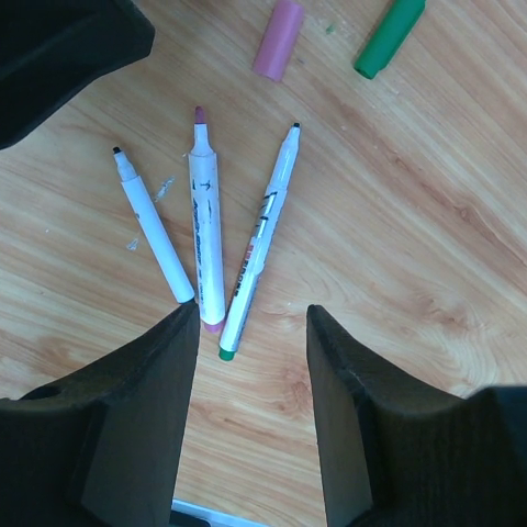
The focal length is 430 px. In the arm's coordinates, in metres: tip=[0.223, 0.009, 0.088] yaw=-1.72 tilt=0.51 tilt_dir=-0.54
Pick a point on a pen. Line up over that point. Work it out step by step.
Pen: pixel (259, 244)
Going straight down, the gripper lands at: (226, 241)
Gap right in the picture ≈ 0.016 m
Gap up in the picture ≈ 0.000 m
Picture right, in the arm's axes = (cos(yaw), sin(yaw)) = (cos(-1.72), sin(-1.72)) = (-0.149, -0.989)
Picture up, in the arm's axes = (-sin(yaw), cos(yaw)) = (0.989, -0.149)
Move = gap right × picture right + gap up × picture up = 0.016 × (-0.149, -0.989) + 0.000 × (0.989, -0.149) = (-0.002, -0.016) m
Target = tip + move = (0.223, 0.009) + (-0.002, -0.016) = (0.221, -0.007) m
Length of the move = √((-0.002)² + (-0.016)²) = 0.016 m
Lined up to begin with (within 0.02 m)? 0.016 < 0.02, so yes
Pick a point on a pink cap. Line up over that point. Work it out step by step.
Pink cap: pixel (277, 46)
Going straight down, the gripper lands at: (226, 241)
Gap right in the picture ≈ 0.024 m
Gap up in the picture ≈ 0.090 m
Picture right, in the arm's axes = (cos(yaw), sin(yaw)) = (cos(-1.72), sin(-1.72)) = (-0.149, -0.989)
Picture up, in the arm's axes = (-sin(yaw), cos(yaw)) = (0.989, -0.149)
Move = gap right × picture right + gap up × picture up = 0.024 × (-0.149, -0.989) + 0.090 × (0.989, -0.149) = (0.085, -0.037) m
Target = tip + move = (0.223, 0.009) + (0.085, -0.037) = (0.308, -0.028) m
Length of the move = √(0.085² + (-0.037)²) = 0.093 m
Lined up to begin with (within 0.02 m)? 0.093 ≥ 0.02, so no
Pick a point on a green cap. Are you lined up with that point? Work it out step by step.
Green cap: pixel (401, 17)
Going straight down, the gripper lands at: (226, 241)
Gap right in the picture ≈ 0.079 m
Gap up in the picture ≈ 0.102 m
Picture right, in the arm's axes = (cos(yaw), sin(yaw)) = (cos(-1.72), sin(-1.72)) = (-0.149, -0.989)
Picture up, in the arm's axes = (-sin(yaw), cos(yaw)) = (0.989, -0.149)
Move = gap right × picture right + gap up × picture up = 0.079 × (-0.149, -0.989) + 0.102 × (0.989, -0.149) = (0.089, -0.093) m
Target = tip + move = (0.223, 0.009) + (0.089, -0.093) = (0.312, -0.084) m
Length of the move = √(0.089² + (-0.093)²) = 0.129 m
Lined up (within 0.02 m)? 0.129 ≥ 0.02, so no
